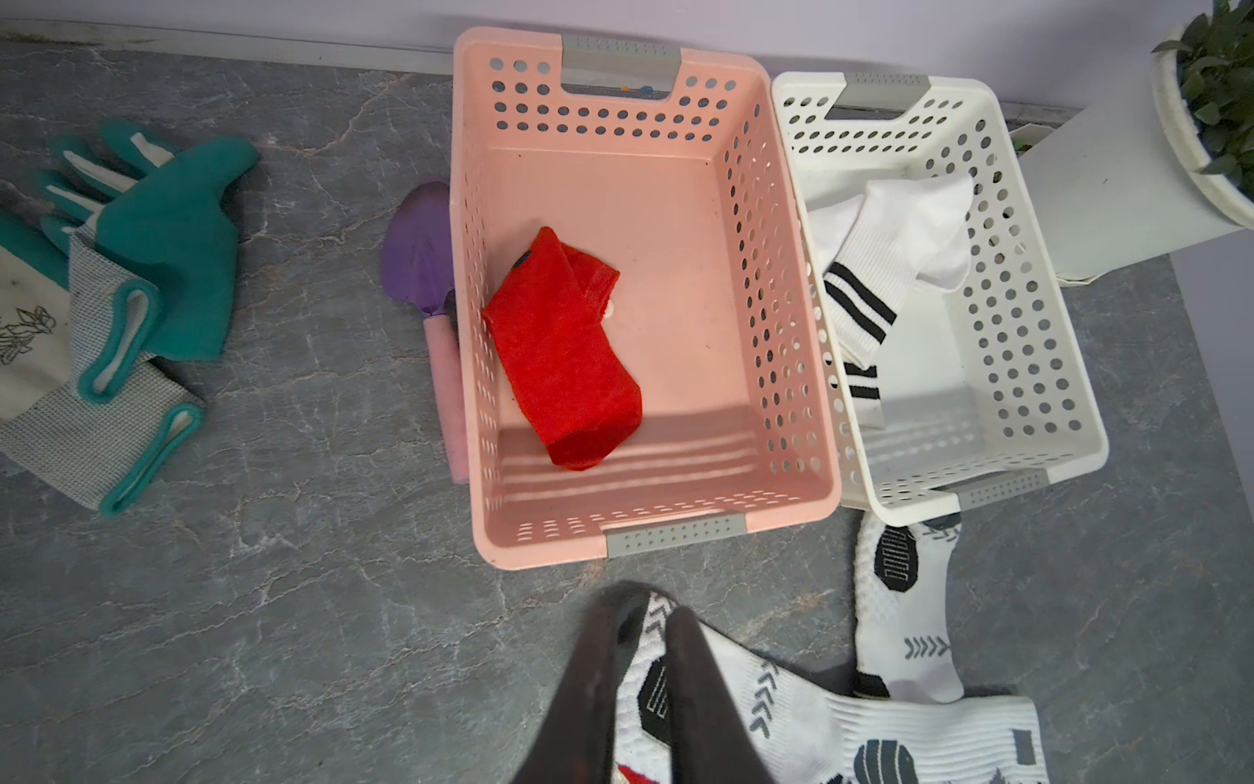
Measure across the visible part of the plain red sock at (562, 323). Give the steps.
Real size ≈ 14.4 cm
Endpoints: (530, 246), (614, 449)
Size in pixels = √((614 − 530)² + (449 − 246)²) = 220 px
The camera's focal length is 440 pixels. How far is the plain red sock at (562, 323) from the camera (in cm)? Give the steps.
Depth = focal length × real size / size in pixels = 440 × 14.4 / 220 = 28.8 cm
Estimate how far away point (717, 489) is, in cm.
32.7
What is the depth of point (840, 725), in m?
0.30
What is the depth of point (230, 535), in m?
0.27
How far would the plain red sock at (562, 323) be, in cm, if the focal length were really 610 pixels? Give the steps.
Depth = focal length × real size / size in pixels = 610 × 14.4 / 220 = 39.9 cm
